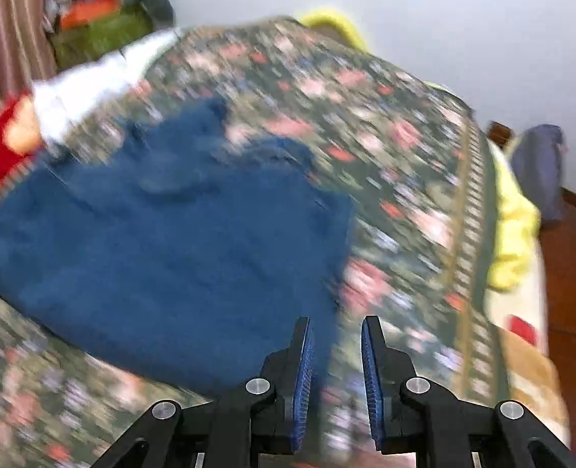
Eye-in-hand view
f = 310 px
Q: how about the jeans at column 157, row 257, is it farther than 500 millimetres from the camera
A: no
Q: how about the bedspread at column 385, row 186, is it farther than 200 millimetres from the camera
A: yes
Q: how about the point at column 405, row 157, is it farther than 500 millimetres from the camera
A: no
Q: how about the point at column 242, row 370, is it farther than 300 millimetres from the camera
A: no
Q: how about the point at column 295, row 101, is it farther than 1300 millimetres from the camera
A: no
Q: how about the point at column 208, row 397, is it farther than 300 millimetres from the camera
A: no
